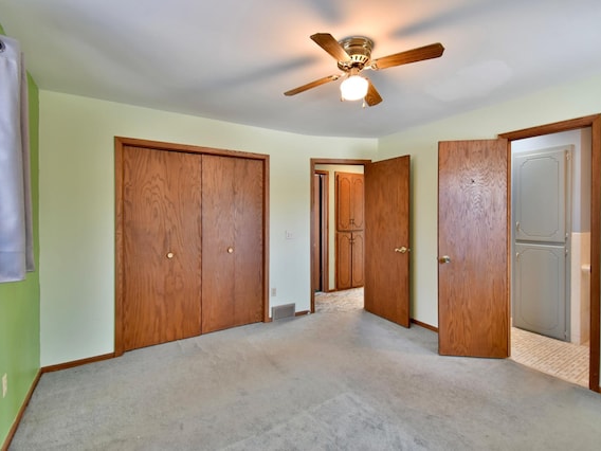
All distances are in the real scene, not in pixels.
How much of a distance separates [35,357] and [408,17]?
133 inches

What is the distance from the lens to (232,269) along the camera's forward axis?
3.56 m

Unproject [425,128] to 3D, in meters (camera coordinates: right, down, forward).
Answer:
(1.43, -1.10, 3.52)

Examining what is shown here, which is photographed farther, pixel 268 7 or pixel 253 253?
pixel 253 253

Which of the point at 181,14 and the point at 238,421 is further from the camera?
the point at 238,421

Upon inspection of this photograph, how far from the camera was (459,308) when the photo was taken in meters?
2.83

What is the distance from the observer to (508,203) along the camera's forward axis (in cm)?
274

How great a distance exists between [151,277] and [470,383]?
9.59 ft

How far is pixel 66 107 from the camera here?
2611mm

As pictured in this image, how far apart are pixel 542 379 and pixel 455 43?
2.53 m

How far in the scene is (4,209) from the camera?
1.36 metres

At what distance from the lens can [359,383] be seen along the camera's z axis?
2349 mm

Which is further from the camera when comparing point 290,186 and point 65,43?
point 290,186

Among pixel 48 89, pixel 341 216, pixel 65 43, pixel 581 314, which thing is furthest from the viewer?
pixel 341 216

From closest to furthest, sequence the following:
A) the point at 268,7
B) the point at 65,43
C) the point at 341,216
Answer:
1. the point at 268,7
2. the point at 65,43
3. the point at 341,216

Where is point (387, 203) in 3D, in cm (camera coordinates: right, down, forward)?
(107, -27, 378)

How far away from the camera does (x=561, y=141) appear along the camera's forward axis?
3201mm

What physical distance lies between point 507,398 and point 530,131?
2111 mm

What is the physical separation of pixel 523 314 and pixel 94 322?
14.5ft

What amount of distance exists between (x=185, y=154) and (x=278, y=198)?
1162 mm

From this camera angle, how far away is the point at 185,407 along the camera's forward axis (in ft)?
6.86

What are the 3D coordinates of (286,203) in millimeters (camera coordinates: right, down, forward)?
(-175, -269, 3854)

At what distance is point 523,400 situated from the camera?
212 centimetres
